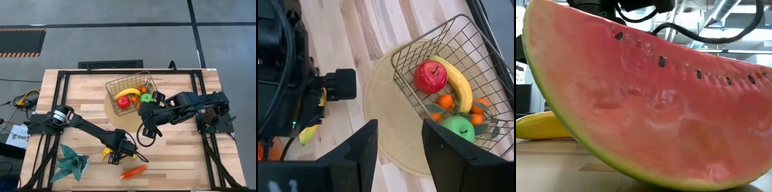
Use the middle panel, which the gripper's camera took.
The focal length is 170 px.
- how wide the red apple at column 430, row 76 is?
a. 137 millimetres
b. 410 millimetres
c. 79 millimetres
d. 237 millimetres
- c
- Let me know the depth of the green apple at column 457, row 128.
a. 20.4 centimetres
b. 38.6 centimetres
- b
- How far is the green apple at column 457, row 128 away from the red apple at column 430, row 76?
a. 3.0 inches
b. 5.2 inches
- b
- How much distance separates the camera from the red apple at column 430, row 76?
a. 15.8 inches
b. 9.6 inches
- a
